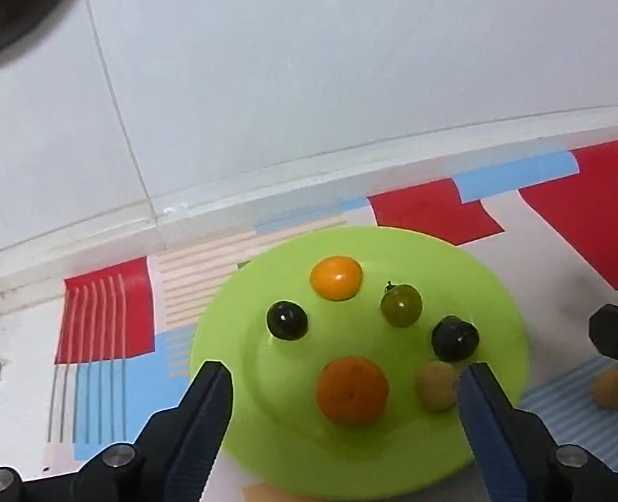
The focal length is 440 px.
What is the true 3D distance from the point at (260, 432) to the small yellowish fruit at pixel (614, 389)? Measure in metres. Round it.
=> 0.21 metres
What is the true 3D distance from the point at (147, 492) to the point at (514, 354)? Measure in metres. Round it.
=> 0.24 metres
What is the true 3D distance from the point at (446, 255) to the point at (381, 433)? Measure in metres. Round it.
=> 0.15 metres
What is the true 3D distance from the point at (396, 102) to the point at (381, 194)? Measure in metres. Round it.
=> 0.09 metres
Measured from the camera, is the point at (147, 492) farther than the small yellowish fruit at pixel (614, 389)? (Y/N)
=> N
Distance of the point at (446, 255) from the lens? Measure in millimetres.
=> 320 millimetres
